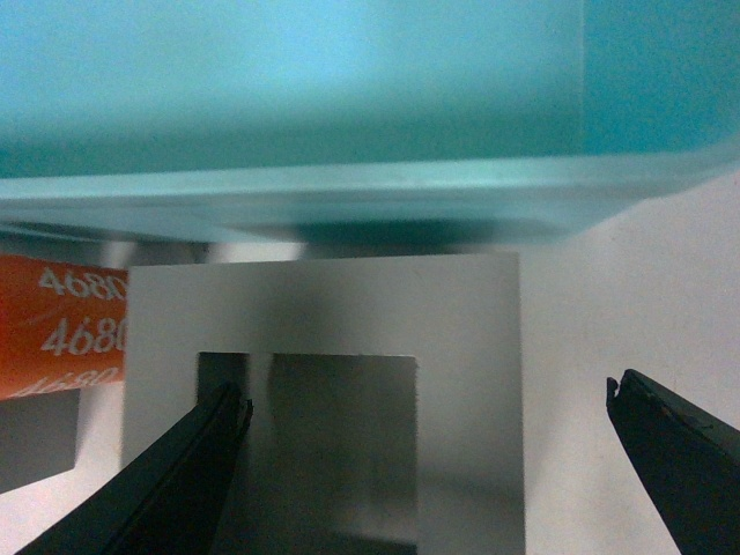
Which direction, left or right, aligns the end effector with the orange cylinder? Left
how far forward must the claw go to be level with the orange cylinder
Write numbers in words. Four centimetres
